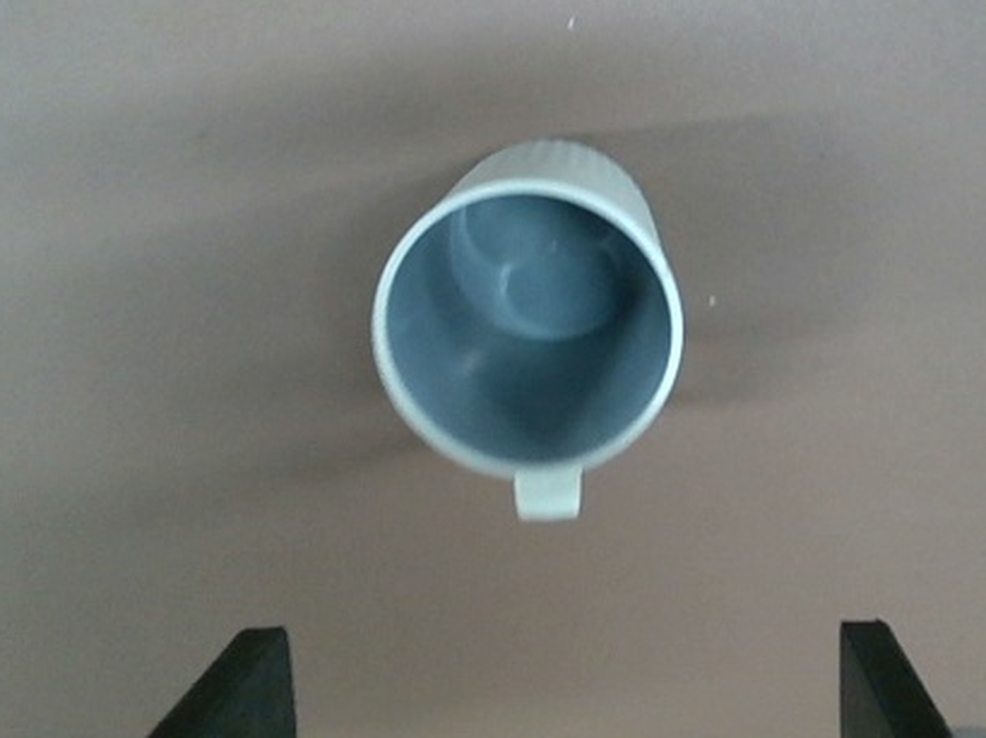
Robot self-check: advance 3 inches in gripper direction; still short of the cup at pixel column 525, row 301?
Yes
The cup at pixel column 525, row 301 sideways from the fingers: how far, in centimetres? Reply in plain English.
Lining my fingers up with the cup at pixel column 525, row 301 takes a sideways move of 2.7 centimetres left.
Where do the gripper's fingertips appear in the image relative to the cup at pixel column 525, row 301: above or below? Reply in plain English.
The gripper's fingertips appear below the cup at pixel column 525, row 301 in the image.
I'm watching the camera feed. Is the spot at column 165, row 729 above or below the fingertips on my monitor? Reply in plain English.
The spot at column 165, row 729 appears below the fingertips in the image.
